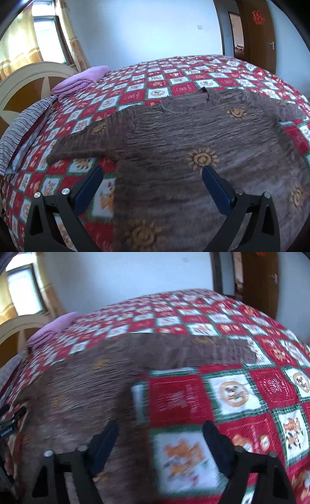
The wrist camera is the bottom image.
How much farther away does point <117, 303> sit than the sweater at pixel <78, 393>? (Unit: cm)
82.2
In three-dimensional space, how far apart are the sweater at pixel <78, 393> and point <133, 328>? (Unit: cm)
29.3
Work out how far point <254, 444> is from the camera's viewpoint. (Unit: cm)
11.9
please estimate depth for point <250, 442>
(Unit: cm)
12.3
